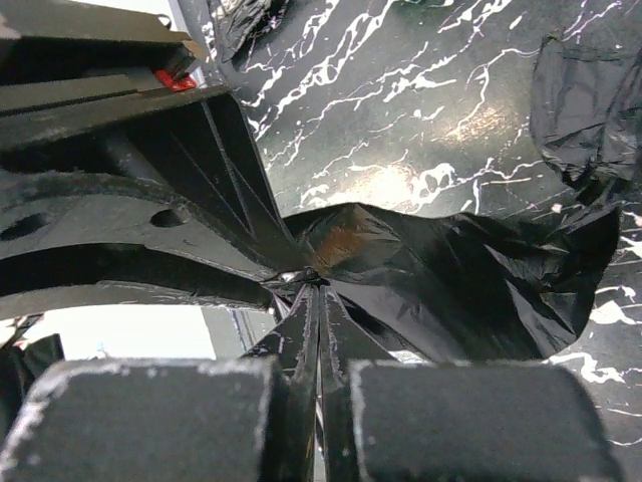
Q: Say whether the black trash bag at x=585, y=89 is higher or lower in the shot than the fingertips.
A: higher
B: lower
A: A: higher
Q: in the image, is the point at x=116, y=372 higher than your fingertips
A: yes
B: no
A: B: no
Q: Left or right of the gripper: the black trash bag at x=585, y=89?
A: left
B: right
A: B: right
